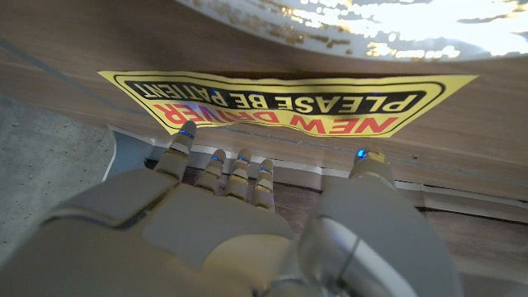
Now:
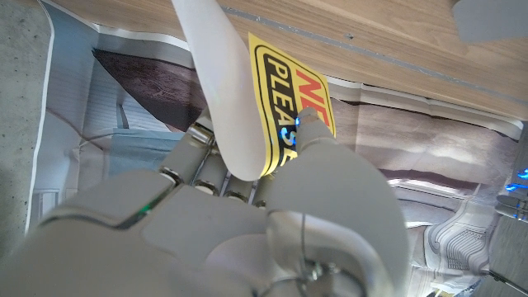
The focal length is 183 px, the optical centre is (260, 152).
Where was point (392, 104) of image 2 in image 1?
[473, 211]
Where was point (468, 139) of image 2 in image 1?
out of view
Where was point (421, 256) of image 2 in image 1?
out of view
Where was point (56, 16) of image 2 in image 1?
[119, 139]
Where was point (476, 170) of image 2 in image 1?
out of view
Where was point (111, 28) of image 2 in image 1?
[164, 142]
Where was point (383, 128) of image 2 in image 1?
[471, 245]
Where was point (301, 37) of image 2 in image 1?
[347, 153]
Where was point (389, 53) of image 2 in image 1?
[470, 169]
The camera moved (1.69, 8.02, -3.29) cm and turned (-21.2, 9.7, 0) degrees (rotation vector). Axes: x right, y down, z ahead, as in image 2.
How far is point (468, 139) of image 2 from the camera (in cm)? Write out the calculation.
Same point in image 1: out of view, so can't triangulate
Depth ~ 57.3 cm
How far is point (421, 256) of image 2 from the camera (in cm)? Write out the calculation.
Same point in image 1: out of view, so can't triangulate
Depth ~ 74.5 cm
